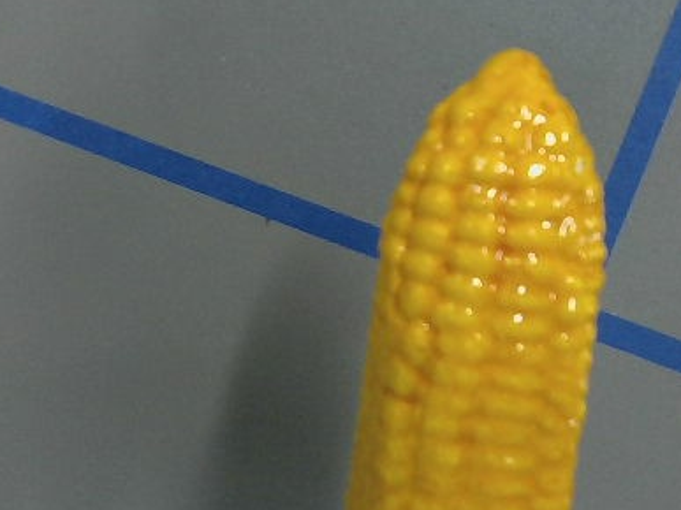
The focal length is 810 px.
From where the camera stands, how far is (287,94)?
25.7cm

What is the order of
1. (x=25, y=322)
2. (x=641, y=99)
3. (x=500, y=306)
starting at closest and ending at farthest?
(x=500, y=306), (x=641, y=99), (x=25, y=322)

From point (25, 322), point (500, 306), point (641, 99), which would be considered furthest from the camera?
point (25, 322)

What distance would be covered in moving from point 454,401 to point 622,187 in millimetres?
155

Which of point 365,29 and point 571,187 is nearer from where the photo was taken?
point 571,187

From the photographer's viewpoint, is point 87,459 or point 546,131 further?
point 87,459

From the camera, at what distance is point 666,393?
265 mm

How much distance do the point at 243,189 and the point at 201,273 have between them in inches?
1.24

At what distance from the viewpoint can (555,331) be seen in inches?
4.89

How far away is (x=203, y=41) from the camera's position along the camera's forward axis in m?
0.257

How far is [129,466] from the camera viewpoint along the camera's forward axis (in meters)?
0.282

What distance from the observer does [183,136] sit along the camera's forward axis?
262 millimetres

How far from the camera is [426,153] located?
133 mm

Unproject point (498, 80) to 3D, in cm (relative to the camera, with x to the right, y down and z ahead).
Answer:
(2.6, -2.9, 13.2)

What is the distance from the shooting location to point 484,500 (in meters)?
0.124

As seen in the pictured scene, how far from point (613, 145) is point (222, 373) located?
147 mm

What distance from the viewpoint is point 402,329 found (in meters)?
0.129

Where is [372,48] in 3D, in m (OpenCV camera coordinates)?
(0.010, -0.066, 0.253)

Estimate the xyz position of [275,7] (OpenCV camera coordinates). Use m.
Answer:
(-0.021, -0.079, 0.253)

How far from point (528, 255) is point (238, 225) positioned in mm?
155

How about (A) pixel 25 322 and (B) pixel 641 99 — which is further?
(A) pixel 25 322

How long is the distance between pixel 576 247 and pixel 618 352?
0.152 meters
